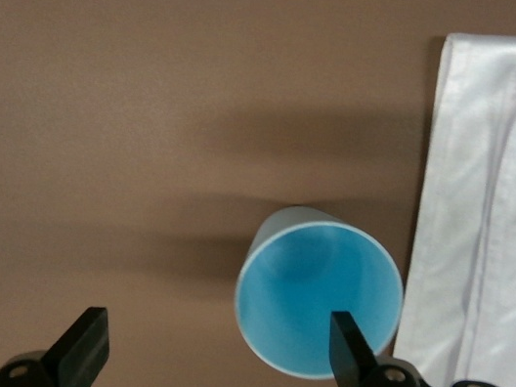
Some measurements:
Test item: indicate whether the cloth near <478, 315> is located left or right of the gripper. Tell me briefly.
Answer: Easy: right.
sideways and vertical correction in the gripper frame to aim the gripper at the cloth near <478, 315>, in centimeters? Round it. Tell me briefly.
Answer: You'd move 17 cm right and 3 cm down.
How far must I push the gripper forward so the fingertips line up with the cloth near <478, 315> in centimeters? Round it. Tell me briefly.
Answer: Approximately 9 cm.
